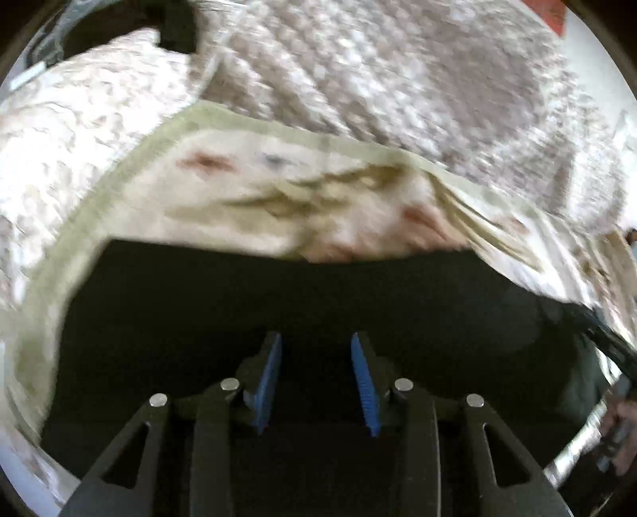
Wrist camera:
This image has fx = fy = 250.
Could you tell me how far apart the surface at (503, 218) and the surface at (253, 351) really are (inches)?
17.1in

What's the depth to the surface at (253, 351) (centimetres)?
12.0cm

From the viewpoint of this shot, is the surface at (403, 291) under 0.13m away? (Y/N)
N

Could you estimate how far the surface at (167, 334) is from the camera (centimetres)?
11.4cm

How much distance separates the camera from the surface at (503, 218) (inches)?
12.8in

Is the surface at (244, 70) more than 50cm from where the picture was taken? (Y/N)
N

